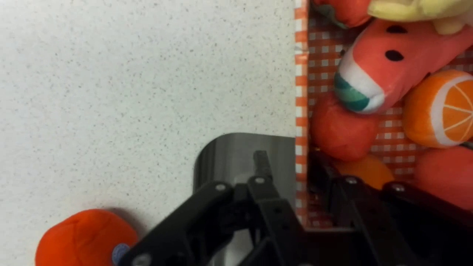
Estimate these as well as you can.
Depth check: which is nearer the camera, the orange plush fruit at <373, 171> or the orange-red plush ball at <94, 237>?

The orange plush fruit.

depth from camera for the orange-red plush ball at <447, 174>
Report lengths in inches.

7 inches.

